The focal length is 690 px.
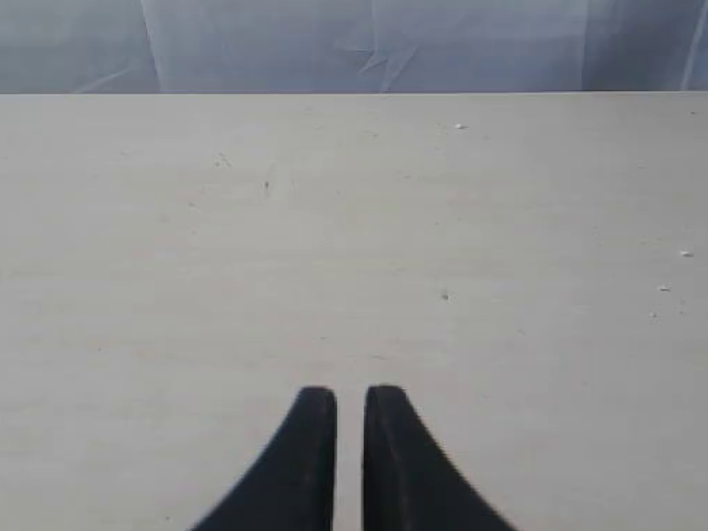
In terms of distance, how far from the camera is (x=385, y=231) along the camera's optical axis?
48.5cm

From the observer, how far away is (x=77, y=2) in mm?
775

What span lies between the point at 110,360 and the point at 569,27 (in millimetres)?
613

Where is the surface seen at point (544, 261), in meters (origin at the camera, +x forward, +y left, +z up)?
(0.452, -0.124, 0.002)

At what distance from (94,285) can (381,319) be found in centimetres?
18.3

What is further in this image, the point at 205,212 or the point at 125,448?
the point at 205,212

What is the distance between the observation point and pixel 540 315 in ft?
1.34

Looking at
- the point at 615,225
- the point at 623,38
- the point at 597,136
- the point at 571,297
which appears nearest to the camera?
the point at 571,297

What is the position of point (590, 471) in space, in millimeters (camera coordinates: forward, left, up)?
(321, -108, -94)

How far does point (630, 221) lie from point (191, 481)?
344mm

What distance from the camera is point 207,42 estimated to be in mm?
790

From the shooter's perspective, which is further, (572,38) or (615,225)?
(572,38)

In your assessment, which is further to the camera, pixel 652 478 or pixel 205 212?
pixel 205 212

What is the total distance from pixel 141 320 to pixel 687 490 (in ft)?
0.98

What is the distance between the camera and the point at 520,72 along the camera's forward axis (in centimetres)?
78.8

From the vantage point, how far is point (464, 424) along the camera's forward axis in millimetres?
343

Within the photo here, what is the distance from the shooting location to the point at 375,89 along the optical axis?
80.7 centimetres

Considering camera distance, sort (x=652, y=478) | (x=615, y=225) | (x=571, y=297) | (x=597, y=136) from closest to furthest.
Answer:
(x=652, y=478) < (x=571, y=297) < (x=615, y=225) < (x=597, y=136)

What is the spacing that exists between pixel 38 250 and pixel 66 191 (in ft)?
0.26

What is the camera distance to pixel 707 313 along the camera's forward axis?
1.338 ft

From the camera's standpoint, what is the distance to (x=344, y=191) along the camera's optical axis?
0.53 m

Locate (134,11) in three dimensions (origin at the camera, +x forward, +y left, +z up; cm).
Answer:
(77.6, 24.6, 28.4)

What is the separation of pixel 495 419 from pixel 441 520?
0.917 ft
